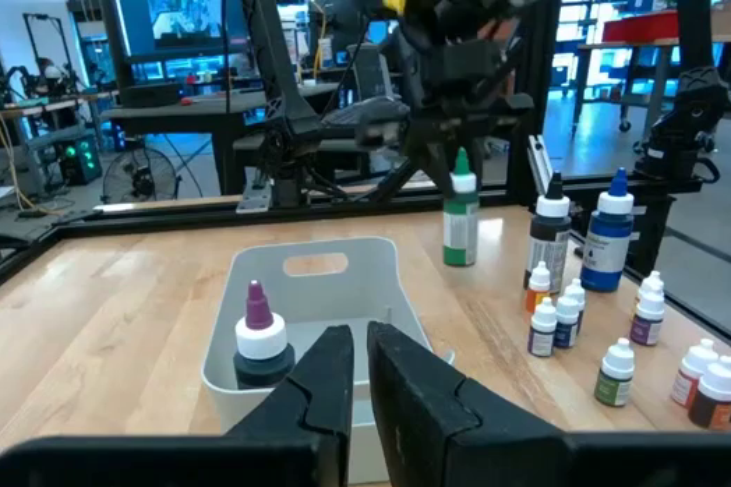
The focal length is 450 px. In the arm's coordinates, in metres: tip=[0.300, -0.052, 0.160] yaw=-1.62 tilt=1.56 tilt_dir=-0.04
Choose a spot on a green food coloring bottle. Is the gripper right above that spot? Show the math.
Green food coloring bottle: pixel (461, 222)
Going straight down, the gripper lands: below the image
Gap right in the image ≈ 0.145 m
Gap up in the image ≈ 0.379 m
Image right, in the arm's axes = (cos(yaw), sin(yaw)) = (cos(-1.62), sin(-1.62)) = (-0.049, -0.999)
Image up, in the arm's axes = (-sin(yaw), cos(yaw)) = (0.999, -0.049)
Move = gap right · image right + gap up · image up = 0.145 · (-0.049, -0.999) + 0.379 · (0.999, -0.049) = (0.372, -0.163) m
Target = tip + move = (0.300, -0.052) + (0.372, -0.163) = (0.672, -0.215) m
Distance to move = √(0.372² + (-0.163)²) = 0.406 m
Lined up (within 0.02 m)? 0.406 ≥ 0.02, so no
